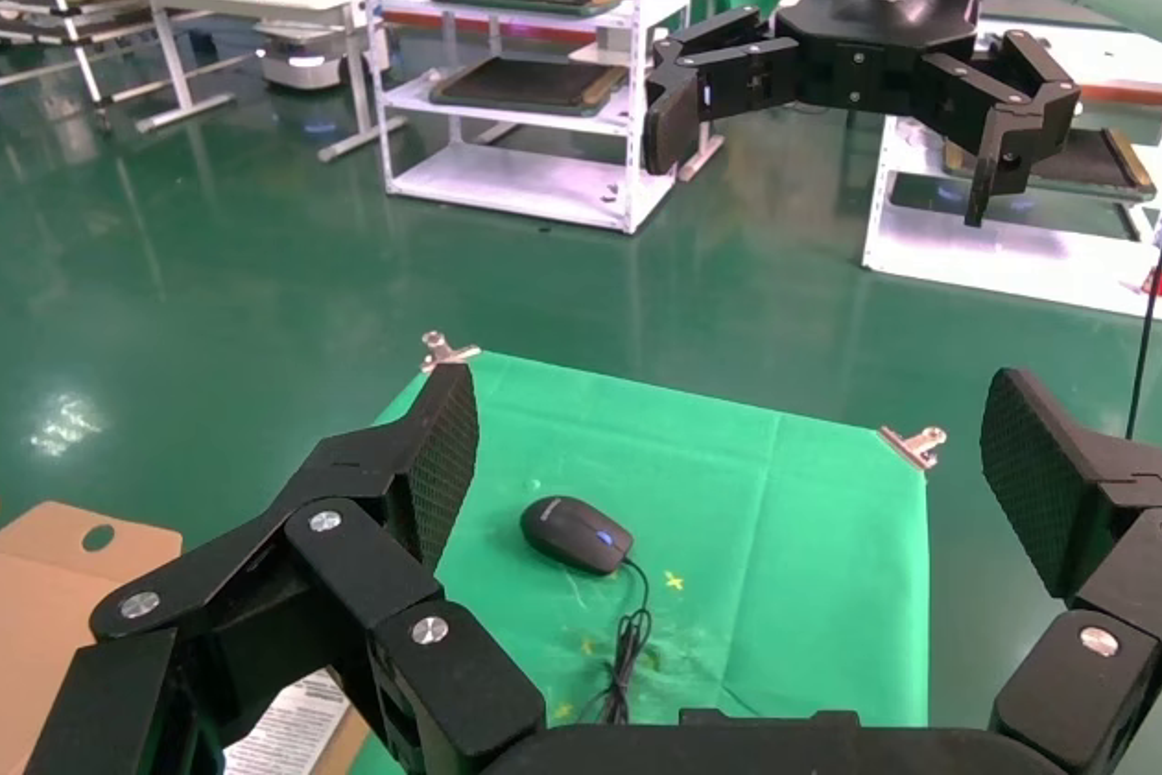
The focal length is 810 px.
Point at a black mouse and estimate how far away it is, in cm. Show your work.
Location: (567, 526)
Edges: (527, 509), (625, 558)
Size in pixels = √((625 − 527)² + (558 − 509)²) = 110 px
Actual size ≈ 9.9 cm
Depth = focal length × actual size ÷ size in pixels = 810 × 9.9 ÷ 110 = 72.9 cm
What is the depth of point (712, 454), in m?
0.854
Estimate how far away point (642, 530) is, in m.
0.760
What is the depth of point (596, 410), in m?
0.902
